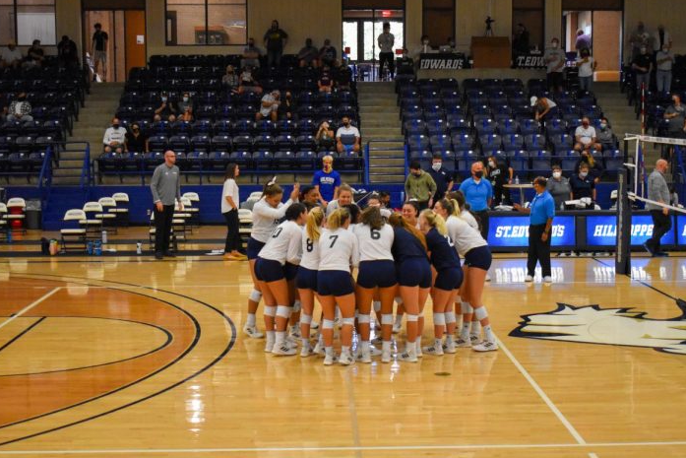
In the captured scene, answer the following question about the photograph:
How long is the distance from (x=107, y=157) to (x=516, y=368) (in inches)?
673

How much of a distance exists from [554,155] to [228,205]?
33.8 ft

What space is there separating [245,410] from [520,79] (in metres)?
22.8

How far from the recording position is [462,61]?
30.5m

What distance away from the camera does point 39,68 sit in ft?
99.5

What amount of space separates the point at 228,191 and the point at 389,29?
1381cm

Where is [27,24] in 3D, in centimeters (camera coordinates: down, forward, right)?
(-637, 3195, -984)

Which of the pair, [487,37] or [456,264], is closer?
[456,264]

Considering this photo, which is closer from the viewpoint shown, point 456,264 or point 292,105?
point 456,264

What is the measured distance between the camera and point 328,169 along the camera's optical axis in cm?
1670

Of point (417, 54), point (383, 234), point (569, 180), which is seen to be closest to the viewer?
point (383, 234)

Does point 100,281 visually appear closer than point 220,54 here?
Yes

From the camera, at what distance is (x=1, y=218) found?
22.7 meters

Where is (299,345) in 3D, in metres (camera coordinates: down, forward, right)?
(1.32, 11.55, -0.49)

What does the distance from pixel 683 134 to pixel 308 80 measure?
1040 centimetres

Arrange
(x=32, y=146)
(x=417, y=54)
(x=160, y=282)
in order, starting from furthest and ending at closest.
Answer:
(x=417, y=54)
(x=32, y=146)
(x=160, y=282)

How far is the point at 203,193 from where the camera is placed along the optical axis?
24848 mm

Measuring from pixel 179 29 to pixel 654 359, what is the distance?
24.1 m

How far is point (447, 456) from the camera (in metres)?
7.77

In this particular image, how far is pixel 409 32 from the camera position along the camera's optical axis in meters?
31.8

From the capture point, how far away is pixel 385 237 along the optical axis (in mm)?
10354

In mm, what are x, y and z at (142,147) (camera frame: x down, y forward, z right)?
(-2068, 25886, -5087)

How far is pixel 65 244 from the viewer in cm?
2114
